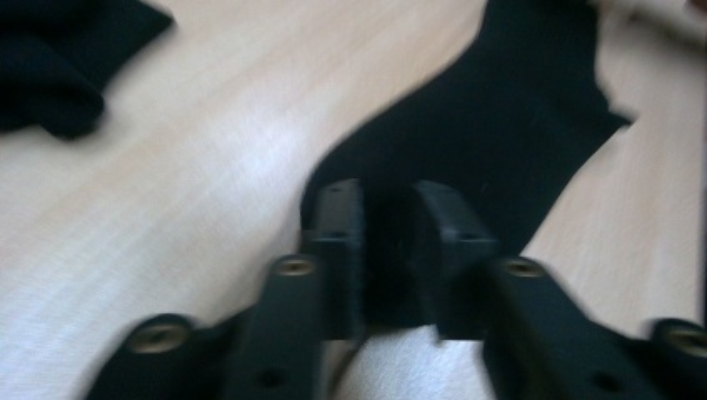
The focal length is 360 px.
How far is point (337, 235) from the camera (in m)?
0.075
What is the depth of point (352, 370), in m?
0.103
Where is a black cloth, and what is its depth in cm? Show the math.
Location: (494, 132)
Endpoints: (414, 93), (538, 224)
Span in pixels = √((538 - 414)² + (224 - 93)²) = 180 px
True span ≈ 7.8 cm
Depth = focal length · true span / span in pixels = 360 · 7.8 / 180 = 15.6 cm
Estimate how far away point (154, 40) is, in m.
0.147
